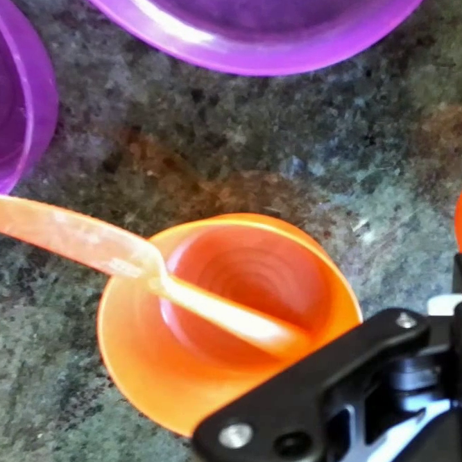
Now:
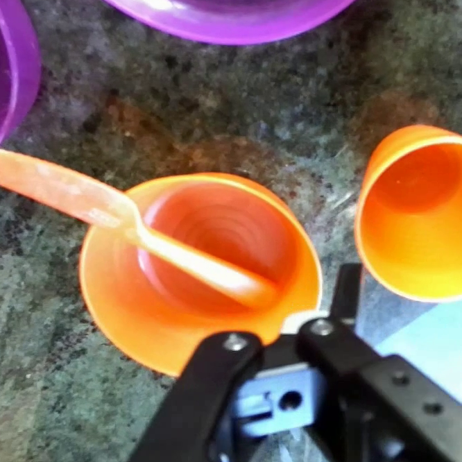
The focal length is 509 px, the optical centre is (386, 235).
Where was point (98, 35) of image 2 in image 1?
[119, 68]
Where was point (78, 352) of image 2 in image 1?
[93, 408]
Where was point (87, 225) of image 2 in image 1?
[106, 275]
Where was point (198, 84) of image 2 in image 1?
[226, 119]
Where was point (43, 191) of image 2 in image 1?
[59, 241]
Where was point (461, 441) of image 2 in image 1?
on the gripper
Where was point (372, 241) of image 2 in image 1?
hidden
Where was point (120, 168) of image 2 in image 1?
[141, 209]
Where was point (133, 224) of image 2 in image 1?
[157, 273]
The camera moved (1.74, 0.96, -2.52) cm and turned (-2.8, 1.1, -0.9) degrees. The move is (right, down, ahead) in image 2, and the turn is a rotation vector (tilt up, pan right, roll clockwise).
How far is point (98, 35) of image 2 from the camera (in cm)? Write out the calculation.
Match in image 1: (119, 68)
Lens distortion: small
Corrected for the turn = (119, 68) rotated by (2.8, -1.1, 0.9) degrees = (104, 34)
Parallax in x = 104 - 98 = 6 px, too small to triangulate
Depth ≈ 25.5 cm
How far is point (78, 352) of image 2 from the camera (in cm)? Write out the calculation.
Match in image 1: (93, 408)
Lens distortion: small
Corrected for the turn = (93, 408) rotated by (2.8, -1.1, 0.9) degrees = (82, 378)
Parallax in y = 378 - 352 = 26 px
Pixels from centre = 378 - 235 = 143 px
Depth = (focal length · move down - pixels from centre · move ahead) / parallax = (509 · 0.96 - 143 · (-2.52)) / 26 = (488.64 - (-360.36)) / 26 = 849 / 26 = 32.7 cm
